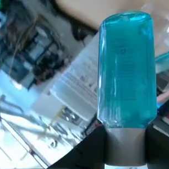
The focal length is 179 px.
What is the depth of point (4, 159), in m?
3.65
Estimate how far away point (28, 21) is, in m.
4.20
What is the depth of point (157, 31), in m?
0.33
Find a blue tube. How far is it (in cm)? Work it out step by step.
Location: (126, 71)
Endpoints: (127, 12), (127, 127)
Span in the image = 127 − 12 = 115 px
Actual span ≈ 6.6 cm
Distance = focal length × actual span / span in the image = 179 × 6.6 / 115 = 10.3 cm
